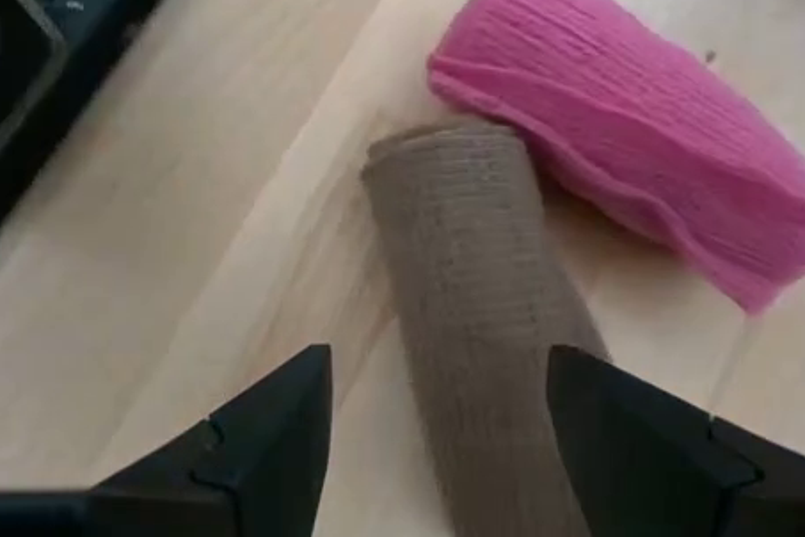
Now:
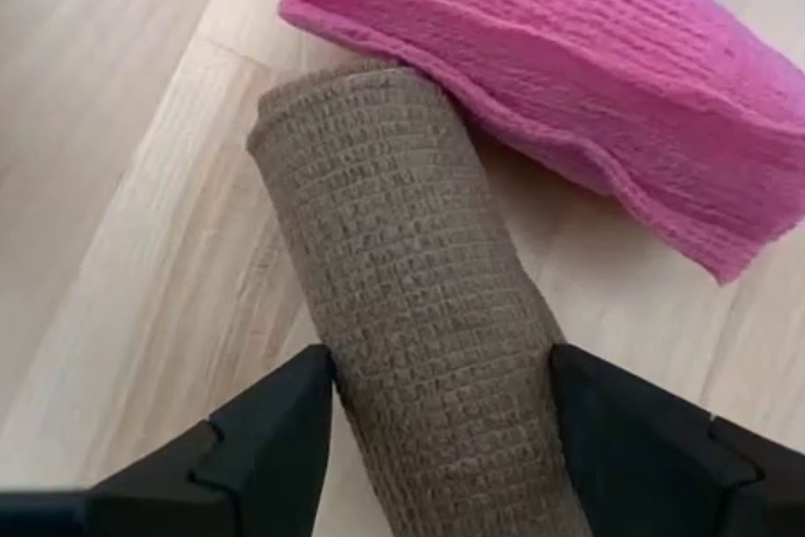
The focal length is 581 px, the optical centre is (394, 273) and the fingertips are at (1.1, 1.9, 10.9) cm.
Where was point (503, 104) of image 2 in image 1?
[597, 165]
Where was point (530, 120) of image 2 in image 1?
[615, 179]
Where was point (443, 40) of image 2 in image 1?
[557, 114]
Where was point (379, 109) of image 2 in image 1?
[473, 160]
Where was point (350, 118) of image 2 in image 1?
[448, 165]
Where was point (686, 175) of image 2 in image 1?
[731, 229]
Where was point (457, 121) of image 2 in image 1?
[533, 173]
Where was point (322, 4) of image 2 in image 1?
[463, 79]
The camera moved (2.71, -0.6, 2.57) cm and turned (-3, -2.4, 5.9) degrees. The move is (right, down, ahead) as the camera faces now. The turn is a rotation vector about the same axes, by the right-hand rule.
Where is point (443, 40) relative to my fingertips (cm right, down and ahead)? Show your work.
Match in image 1: (557, 114)
Lens distortion: small
With the camera's turn undone = (557, 114) rotated by (3, 2.4, -5.9) degrees = (567, 61)
Shift in x = 567 - 443 = 124 px
Pixels from centre = 567 - 394 = 173 px
Depth = (focal length * move right - pixels from centre * move ahead) / shift = (581 * 2.71 - 173 * 2.57) / 124 = (1574.51 - 444.61) / 124 = 1129.9 / 124 = 9.1 cm
Right of the camera = (x - centre x) * depth / focal length = (443 - 394) * 9.1 / 581 = 0.8 cm
Down from the camera = (y - centre y) * depth / focal length = (40 - 273) * 9.1 / 581 = -3.6 cm
Offset = (right, down, depth) - fingertips = (0.8, -3.6, 9.1) - (1.1, 1.9, 10.9) = (-0.3, -5.5, -1.8) cm
Is that point where the fingertips would close? no
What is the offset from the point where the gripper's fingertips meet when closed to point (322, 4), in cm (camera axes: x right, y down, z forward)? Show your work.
Match in image 1: (463, 79)
Lens distortion: small
With the camera's turn undone = (463, 79) rotated by (3, 2.4, -5.9) degrees = (467, 36)
Shift in x = 467 - 322 = 145 px
Pixels from centre = 467 - 394 = 73 px
Depth = (focal length * move right - pixels from centre * move ahead) / shift = (581 * 2.71 - 73 * 2.57) / 145 = (1574.51 - 187.61) / 145 = 1386.9 / 145 = 9.6 cm
Right of the camera = (x - centre x) * depth / focal length = (322 - 394) * 9.6 / 581 = -1.2 cm
Down from the camera = (y - centre y) * depth / focal length = (4 - 273) * 9.6 / 581 = -4.4 cm
Offset = (right, down, depth) - fingertips = (-1.2, -4.4, 9.6) - (1.1, 1.9, 10.9) = (-2.3, -6.3, -1.3) cm
Is that point where the fingertips would close? no
